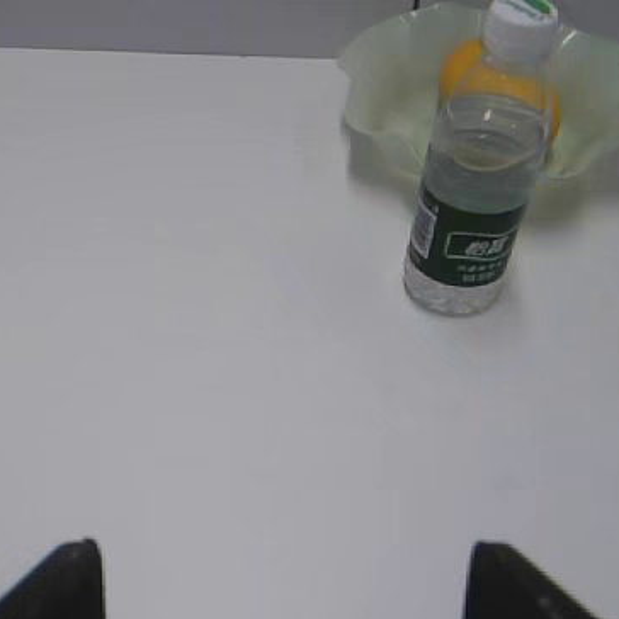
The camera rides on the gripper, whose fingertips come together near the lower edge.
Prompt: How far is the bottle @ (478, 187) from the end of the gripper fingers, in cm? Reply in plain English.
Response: It measures 35.3cm.

